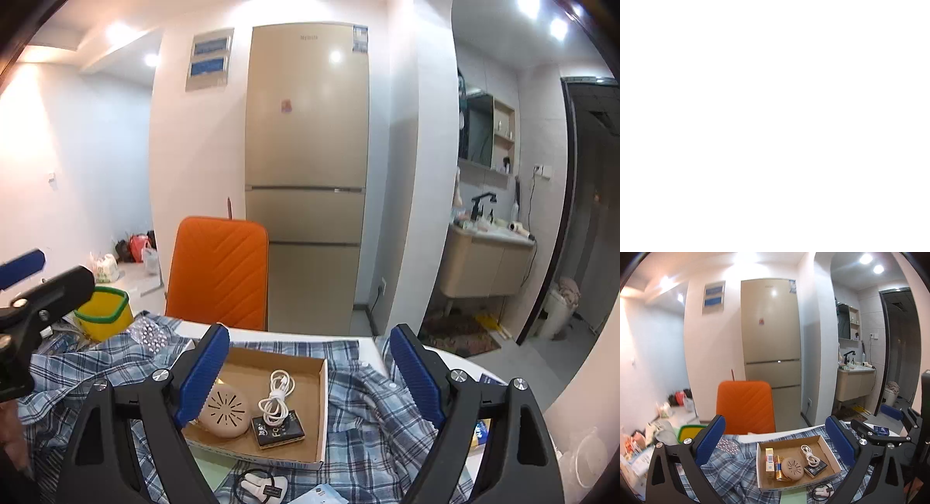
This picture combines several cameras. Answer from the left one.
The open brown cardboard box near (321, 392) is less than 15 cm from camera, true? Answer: No.
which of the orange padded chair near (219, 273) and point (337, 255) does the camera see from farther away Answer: point (337, 255)
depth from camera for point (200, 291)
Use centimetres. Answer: 68.5
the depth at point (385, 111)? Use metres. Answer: 1.247
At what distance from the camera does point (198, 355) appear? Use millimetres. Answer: 83
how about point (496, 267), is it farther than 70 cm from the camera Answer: Yes.
